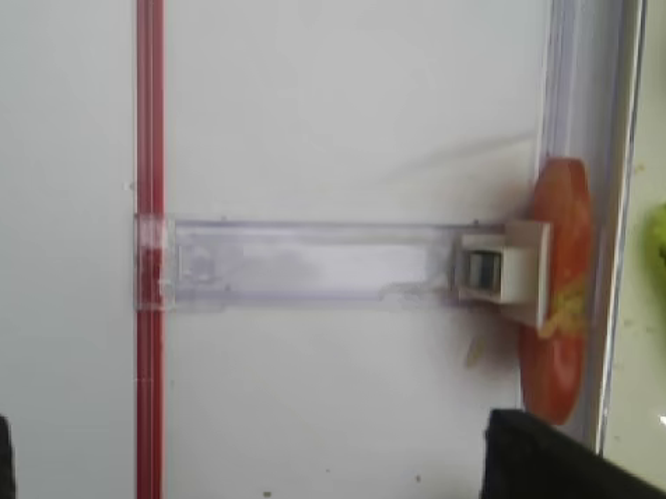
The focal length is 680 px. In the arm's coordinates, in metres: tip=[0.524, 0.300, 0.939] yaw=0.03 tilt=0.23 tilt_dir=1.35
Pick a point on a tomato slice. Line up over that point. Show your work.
Tomato slice: pixel (553, 352)
Where the gripper would land: (219, 310)
Offset right in the picture ≈ 0.113 m
Offset up in the picture ≈ -0.006 m
Picture right, in the arm's axes = (cos(yaw), sin(yaw)) = (cos(0.03), sin(0.03)) = (1.000, 0.030)
Picture up, in the arm's axes = (-sin(yaw), cos(yaw)) = (-0.030, 1.000)
Move = offset right · picture right + offset up · picture up = 0.113 · (1.000, 0.030) + (-0.006) · (-0.030, 1.000) = (0.113, -0.003) m
New position = tip + move = (0.524, 0.300) + (0.113, -0.003) = (0.637, 0.297) m
Length of the move = √(0.113² + (-0.003)²) = 0.113 m
Already lined up (within 0.02 m)? 0.113 ≥ 0.02, so no
